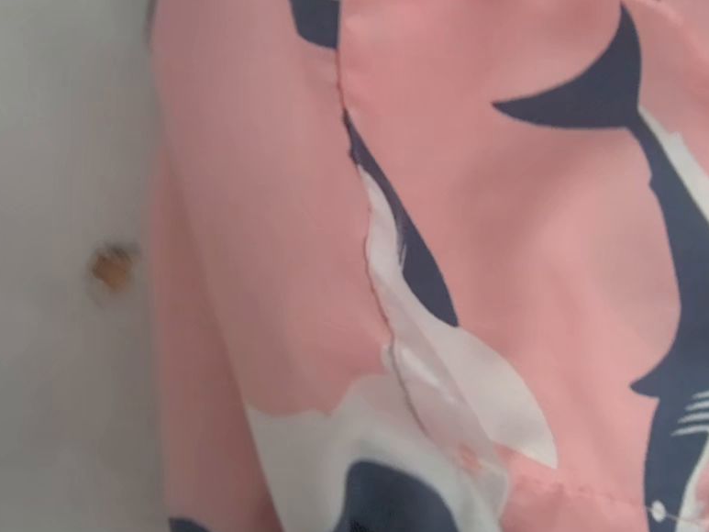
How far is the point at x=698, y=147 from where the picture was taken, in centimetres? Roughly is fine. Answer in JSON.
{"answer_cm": 15}

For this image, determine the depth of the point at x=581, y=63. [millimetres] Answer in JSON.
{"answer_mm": 140}

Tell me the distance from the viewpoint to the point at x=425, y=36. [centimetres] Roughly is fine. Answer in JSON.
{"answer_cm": 13}

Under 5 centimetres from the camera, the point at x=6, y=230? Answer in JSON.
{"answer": false}

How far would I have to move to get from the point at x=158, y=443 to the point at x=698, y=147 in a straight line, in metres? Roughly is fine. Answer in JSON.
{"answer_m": 0.14}

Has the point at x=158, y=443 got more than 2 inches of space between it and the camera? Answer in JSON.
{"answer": true}

